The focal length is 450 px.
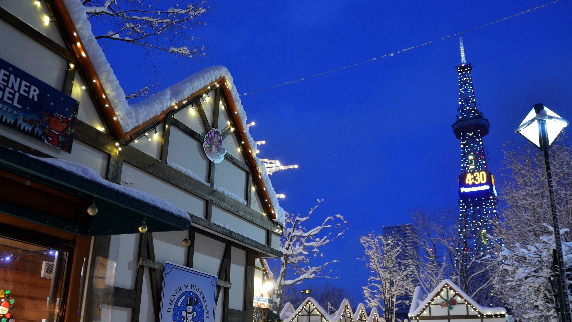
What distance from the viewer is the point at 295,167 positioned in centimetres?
2142

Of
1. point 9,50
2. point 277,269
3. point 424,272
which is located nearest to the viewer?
point 9,50

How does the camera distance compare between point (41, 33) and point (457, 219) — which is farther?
point (457, 219)

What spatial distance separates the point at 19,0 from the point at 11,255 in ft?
11.0

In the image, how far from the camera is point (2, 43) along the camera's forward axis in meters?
5.57

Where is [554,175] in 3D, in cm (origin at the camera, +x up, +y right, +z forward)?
(-71, 1331, 2214)

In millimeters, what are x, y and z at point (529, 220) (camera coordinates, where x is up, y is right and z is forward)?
(-2948, 12053, 22141)

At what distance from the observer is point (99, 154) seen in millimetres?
6762

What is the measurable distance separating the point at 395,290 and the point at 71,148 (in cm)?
3281

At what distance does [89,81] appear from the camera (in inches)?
263

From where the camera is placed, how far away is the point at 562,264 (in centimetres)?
615

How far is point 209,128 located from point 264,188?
235 cm

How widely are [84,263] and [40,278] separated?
0.60 m

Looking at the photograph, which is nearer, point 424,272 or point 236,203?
point 236,203

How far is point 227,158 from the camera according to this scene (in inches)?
398

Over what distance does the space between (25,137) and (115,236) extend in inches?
83.4

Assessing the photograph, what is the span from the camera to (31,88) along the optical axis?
5.77 meters

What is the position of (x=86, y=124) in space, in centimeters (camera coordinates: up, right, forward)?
(54, -294, 657)

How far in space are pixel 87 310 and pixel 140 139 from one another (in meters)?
2.83

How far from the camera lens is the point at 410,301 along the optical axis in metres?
53.8

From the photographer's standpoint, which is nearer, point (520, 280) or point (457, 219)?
point (520, 280)

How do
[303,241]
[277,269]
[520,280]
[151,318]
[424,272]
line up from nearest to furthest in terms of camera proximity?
[151,318]
[520,280]
[303,241]
[424,272]
[277,269]

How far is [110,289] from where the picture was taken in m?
6.68
